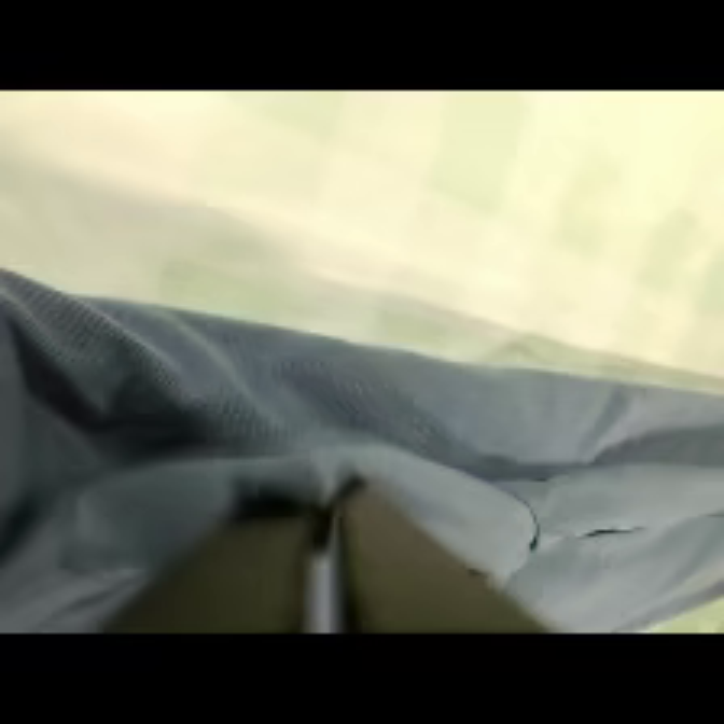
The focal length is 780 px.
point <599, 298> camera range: 331 mm
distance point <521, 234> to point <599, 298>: 72 mm
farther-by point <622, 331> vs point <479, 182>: 102 mm
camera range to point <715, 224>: 381 mm
